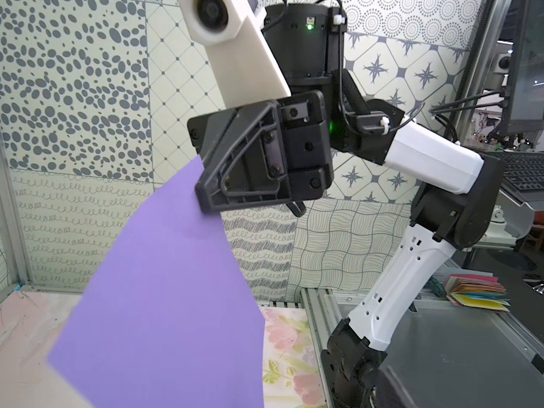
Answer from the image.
Measure how far point <380, 119> and point <537, 372> are from each other. Answer in mm. Digits only. 740
Quick one: point <380, 119> nearer the lens than point <120, 189>? Reply YES or NO. YES
I'd like the distance from the camera to point <515, 129>. Answer in mm. Digits only. 556
